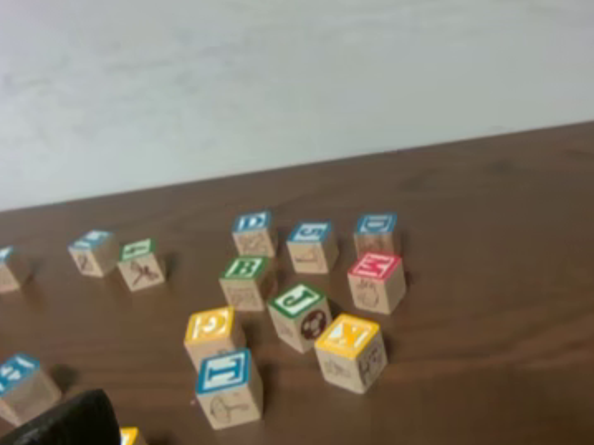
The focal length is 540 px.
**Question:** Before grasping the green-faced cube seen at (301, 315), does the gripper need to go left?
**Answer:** Yep.

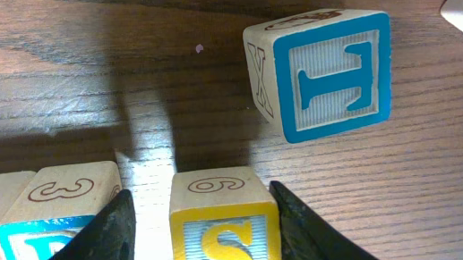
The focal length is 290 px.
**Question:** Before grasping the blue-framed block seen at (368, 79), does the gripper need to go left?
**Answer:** Nope.

